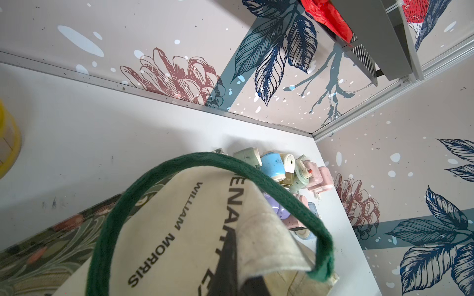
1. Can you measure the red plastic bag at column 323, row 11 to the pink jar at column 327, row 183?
49.4 cm
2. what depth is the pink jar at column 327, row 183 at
56.0 cm
